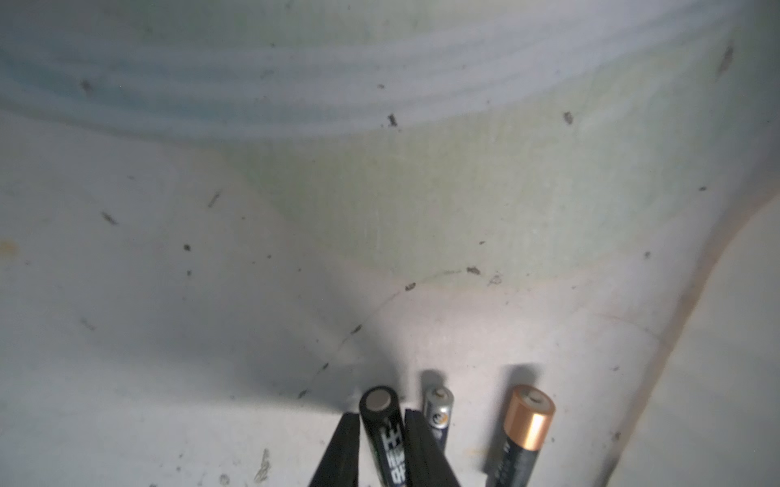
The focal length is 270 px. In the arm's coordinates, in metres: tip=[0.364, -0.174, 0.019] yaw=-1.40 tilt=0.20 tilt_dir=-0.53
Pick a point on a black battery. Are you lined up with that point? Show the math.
Black battery: at (384, 438)
Where the gripper would land: (382, 414)
Gap right in the image ≈ -0.001 m
Gap up in the image ≈ -0.003 m
Image right, in the arm's axes = (cos(yaw), sin(yaw)) = (cos(-1.40), sin(-1.40)) = (0.170, -0.985)
Image up, in the arm's axes = (-sin(yaw), cos(yaw)) = (0.985, 0.170)
Move = gap right × image right + gap up × image up = -0.001 × (0.170, -0.985) + (-0.003) × (0.985, 0.170) = (-0.003, 0.000) m
Target = tip + move = (0.364, -0.174) + (-0.003, 0.000) = (0.361, -0.174) m
Distance to move = √((-0.003)² + 0.000²) = 0.003 m
Lined up (within 0.02 m)? 0.003 < 0.02, so yes
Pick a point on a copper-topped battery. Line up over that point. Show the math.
Copper-topped battery: at (527, 421)
Where the gripper would land: (382, 414)
Gap right in the image ≈ 0.053 m
Gap up in the image ≈ -0.006 m
Image right, in the arm's axes = (cos(yaw), sin(yaw)) = (cos(-1.40), sin(-1.40)) = (0.170, -0.985)
Image up, in the arm's axes = (-sin(yaw), cos(yaw)) = (0.985, 0.170)
Move = gap right × image right + gap up × image up = 0.053 × (0.170, -0.985) + (-0.006) × (0.985, 0.170) = (0.003, -0.053) m
Target = tip + move = (0.364, -0.174) + (0.003, -0.053) = (0.367, -0.227) m
Distance to move = √(0.003² + (-0.053)²) = 0.053 m
Already lined up (within 0.02 m)? 0.053 ≥ 0.02, so no
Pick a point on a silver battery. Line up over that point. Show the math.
Silver battery: at (438, 410)
Where the gripper would land: (382, 414)
Gap right in the image ≈ 0.020 m
Gap up in the image ≈ -0.002 m
Image right, in the arm's axes = (cos(yaw), sin(yaw)) = (cos(-1.40), sin(-1.40)) = (0.170, -0.985)
Image up, in the arm's axes = (-sin(yaw), cos(yaw)) = (0.985, 0.170)
Move = gap right × image right + gap up × image up = 0.020 × (0.170, -0.985) + (-0.002) × (0.985, 0.170) = (0.001, -0.020) m
Target = tip + move = (0.364, -0.174) + (0.001, -0.020) = (0.365, -0.194) m
Distance to move = √(0.001² + (-0.020)²) = 0.02002 m
Already lined up (within 0.02 m)? 0.02002 ≥ 0.02, so no
